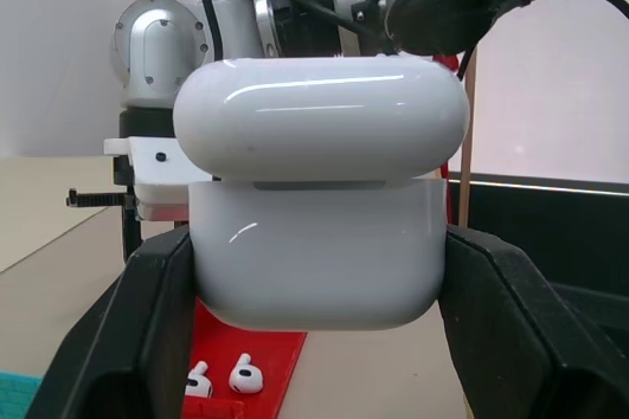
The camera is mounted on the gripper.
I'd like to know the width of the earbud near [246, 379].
A gripper closing on the earbud near [246, 379] needs an opening of about 1.5 cm.
